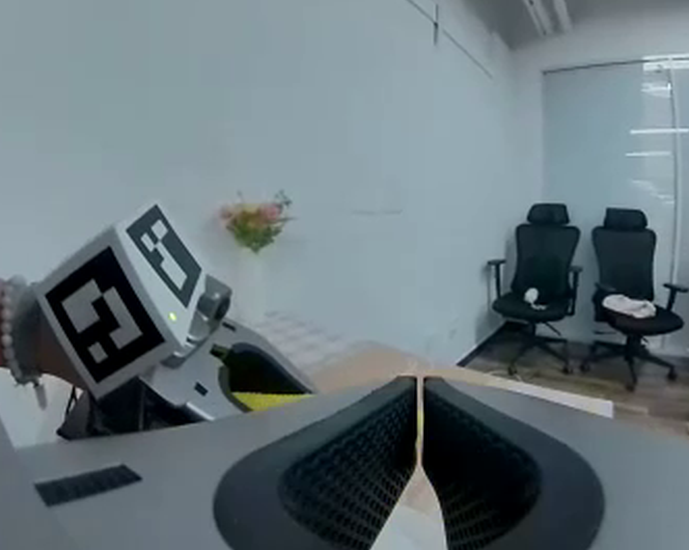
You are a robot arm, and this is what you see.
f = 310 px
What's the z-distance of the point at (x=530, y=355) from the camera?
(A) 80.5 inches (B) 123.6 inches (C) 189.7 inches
A
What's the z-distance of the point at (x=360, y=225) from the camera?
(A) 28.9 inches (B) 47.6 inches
B
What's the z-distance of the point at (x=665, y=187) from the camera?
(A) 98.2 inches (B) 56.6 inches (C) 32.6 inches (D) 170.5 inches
B
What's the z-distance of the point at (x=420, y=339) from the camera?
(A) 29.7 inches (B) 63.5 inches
B
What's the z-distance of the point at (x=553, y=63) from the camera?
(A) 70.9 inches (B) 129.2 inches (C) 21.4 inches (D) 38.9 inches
A
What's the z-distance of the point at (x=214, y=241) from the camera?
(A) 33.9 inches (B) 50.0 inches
A
